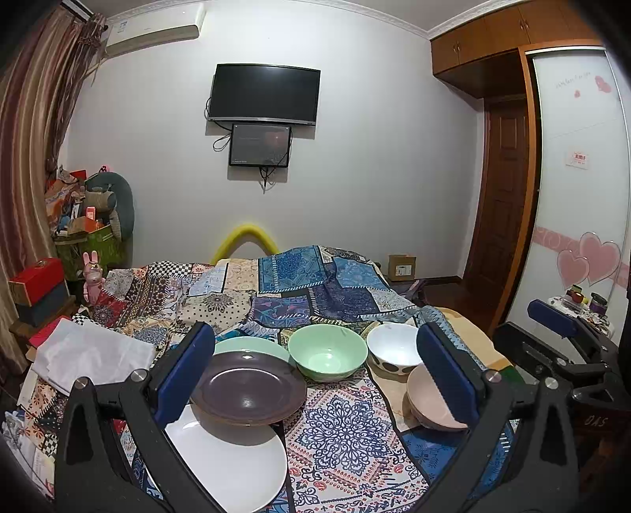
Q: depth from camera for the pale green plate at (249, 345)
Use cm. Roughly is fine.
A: 46 cm.
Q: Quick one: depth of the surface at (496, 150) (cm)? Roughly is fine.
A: 170 cm.
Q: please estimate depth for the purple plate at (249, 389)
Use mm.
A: 351 mm.
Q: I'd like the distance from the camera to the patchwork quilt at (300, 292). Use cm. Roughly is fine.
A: 86 cm.
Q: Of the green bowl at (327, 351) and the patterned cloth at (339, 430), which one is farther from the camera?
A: The green bowl.
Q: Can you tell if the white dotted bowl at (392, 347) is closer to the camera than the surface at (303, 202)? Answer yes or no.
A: Yes.
